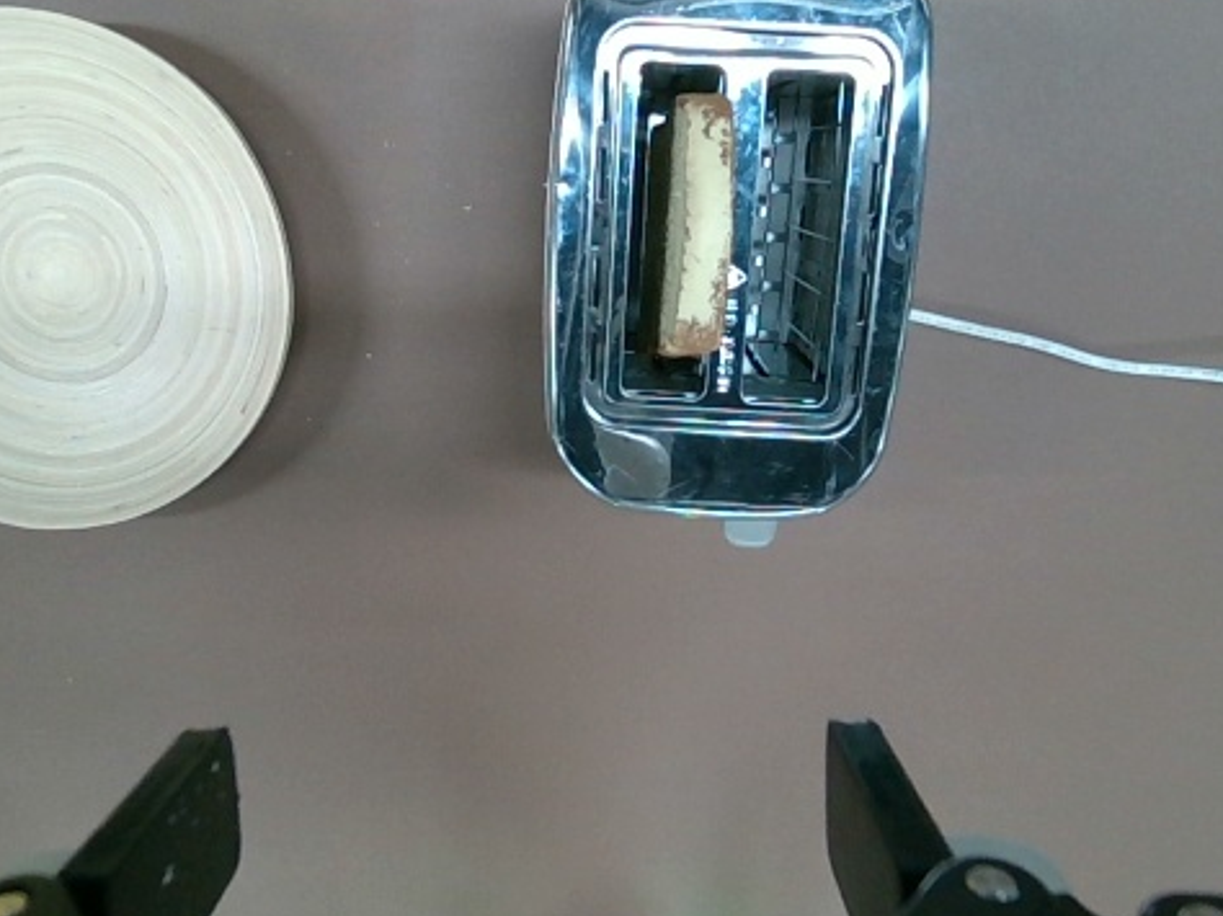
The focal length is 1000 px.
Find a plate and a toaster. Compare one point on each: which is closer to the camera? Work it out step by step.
Plate: pixel (34, 256), depth ≈ 59.6 cm
Toaster: pixel (744, 58), depth ≈ 40.2 cm
Comparison: 40.2 < 59.6
Closer to the camera: toaster
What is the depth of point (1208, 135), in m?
0.572
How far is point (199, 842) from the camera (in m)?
0.136
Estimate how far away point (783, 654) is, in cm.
64.9
